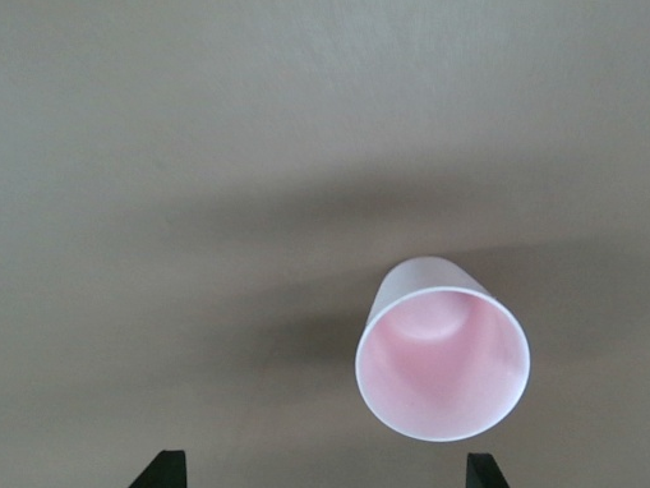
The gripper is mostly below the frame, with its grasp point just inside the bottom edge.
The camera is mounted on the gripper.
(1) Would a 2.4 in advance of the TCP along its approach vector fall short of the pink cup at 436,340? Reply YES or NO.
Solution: YES.
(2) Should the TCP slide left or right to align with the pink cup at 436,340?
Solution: Going by the photo, right.
